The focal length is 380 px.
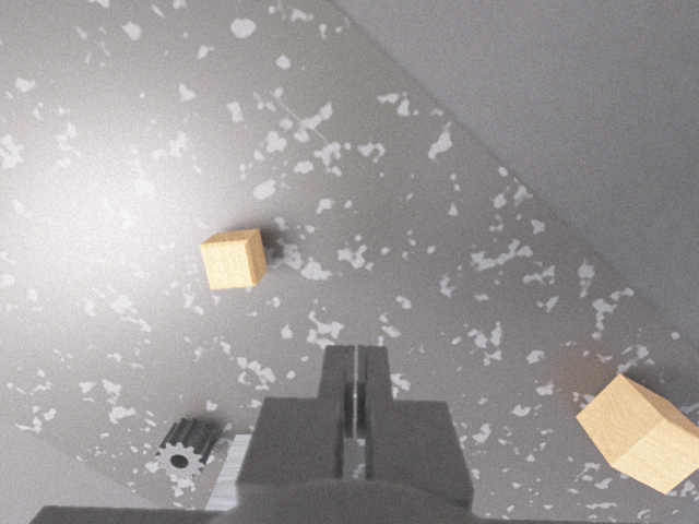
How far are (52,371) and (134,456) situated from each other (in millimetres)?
64

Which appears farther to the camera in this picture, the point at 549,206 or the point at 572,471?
the point at 572,471

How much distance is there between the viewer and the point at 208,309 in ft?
0.578

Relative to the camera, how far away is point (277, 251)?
165 millimetres

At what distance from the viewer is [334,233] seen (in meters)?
0.161

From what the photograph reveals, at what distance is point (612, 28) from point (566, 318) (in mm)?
113

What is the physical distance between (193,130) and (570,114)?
0.144m

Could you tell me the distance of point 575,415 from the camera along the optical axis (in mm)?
188

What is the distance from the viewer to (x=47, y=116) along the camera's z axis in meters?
0.149

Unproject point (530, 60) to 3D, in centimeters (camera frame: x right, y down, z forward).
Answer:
(6.5, -7.3, 13.6)

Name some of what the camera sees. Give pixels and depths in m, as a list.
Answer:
- cube (234, 259): 0.146 m
- gear (188, 444): 0.187 m

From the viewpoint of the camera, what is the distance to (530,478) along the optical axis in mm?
204

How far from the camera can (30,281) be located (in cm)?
17.5

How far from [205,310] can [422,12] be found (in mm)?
150

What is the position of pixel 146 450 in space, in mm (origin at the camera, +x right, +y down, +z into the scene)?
(-112, 104, 208)

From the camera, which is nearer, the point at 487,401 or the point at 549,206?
the point at 549,206

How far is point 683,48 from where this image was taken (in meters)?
0.133
